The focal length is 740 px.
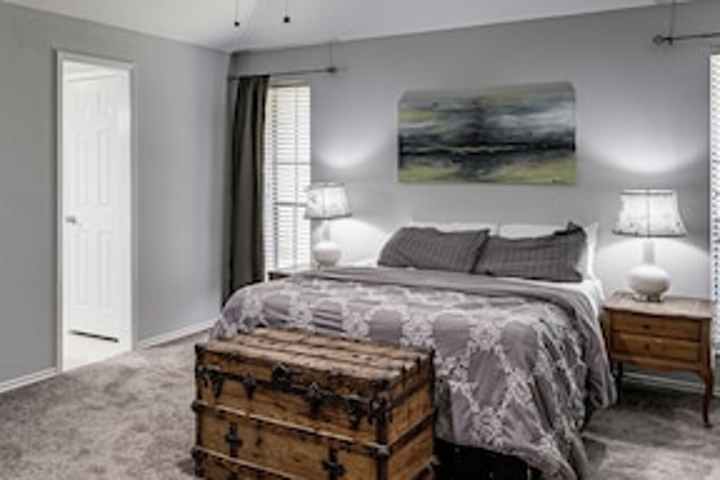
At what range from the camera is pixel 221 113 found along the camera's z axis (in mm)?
6188

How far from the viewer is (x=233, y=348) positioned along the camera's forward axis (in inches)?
129

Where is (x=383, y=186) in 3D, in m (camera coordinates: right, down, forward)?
(0.15, -0.43, 5.74)

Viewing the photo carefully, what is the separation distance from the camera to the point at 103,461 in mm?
3435

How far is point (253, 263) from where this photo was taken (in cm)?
617

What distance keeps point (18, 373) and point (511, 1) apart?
3.98 meters

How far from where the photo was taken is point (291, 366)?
3.09 meters

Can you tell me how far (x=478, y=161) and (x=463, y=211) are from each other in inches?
14.7

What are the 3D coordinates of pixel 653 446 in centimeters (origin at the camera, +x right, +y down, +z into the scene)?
(139, 98, 407)

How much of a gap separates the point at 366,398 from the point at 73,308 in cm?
379

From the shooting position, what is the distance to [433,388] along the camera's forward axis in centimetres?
339

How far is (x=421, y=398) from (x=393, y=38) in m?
3.23

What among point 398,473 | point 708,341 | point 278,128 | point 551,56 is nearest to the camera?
point 398,473

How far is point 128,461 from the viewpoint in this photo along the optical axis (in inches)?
136

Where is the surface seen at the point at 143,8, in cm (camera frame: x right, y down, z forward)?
(-151, -162, 485)

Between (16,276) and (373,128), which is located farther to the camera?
(373,128)

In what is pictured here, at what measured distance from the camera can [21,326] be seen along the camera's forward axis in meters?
4.43

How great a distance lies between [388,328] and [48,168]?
2467mm

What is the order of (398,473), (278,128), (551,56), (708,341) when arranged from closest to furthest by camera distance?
(398,473) < (708,341) < (551,56) < (278,128)

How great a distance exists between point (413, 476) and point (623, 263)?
8.12 ft

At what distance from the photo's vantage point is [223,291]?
20.9 feet

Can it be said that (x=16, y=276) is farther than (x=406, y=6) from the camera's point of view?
No

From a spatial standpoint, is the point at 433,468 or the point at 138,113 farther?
the point at 138,113
